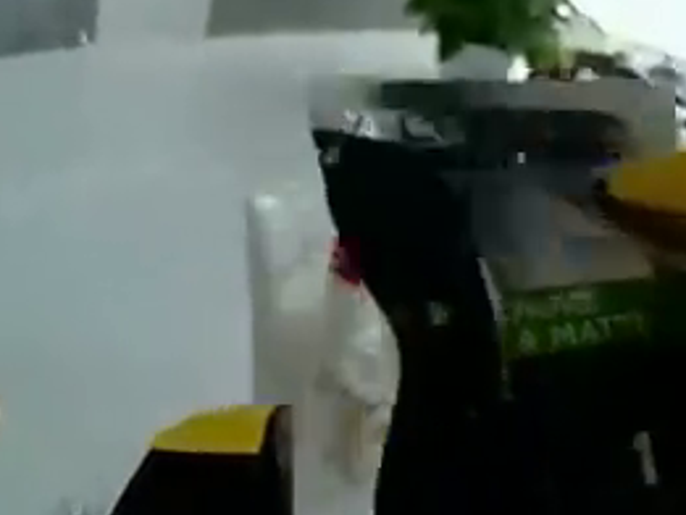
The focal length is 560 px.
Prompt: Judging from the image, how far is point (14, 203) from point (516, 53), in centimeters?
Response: Close to 87.4 centimeters.

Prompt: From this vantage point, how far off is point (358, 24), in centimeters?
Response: Looks like 277.2 centimeters.

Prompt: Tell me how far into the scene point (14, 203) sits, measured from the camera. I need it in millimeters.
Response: I'd say 518 millimeters.

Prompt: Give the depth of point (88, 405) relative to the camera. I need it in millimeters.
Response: 346 millimeters or so.

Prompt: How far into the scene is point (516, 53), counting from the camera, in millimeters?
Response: Somewhere near 957 millimeters.

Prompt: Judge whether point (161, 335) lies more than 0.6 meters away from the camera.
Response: No

